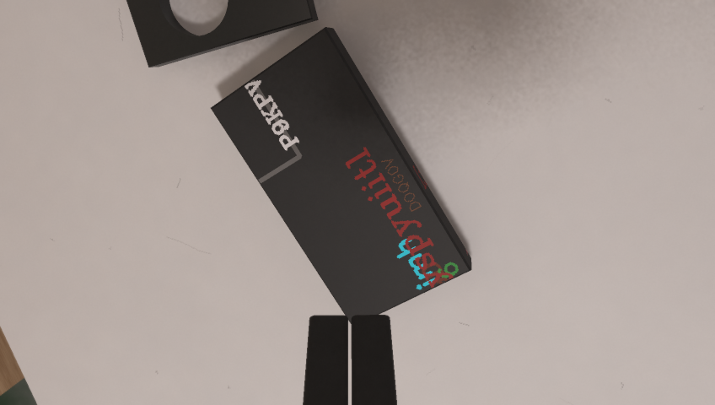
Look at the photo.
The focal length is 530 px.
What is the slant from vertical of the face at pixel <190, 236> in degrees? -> 90 deg.
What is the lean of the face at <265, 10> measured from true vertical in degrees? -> 90 deg.
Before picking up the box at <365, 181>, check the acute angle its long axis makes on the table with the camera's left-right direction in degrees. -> 58 deg.
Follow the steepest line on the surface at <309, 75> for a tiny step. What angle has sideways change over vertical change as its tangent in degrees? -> 90 deg.
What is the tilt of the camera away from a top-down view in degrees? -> 20 deg.
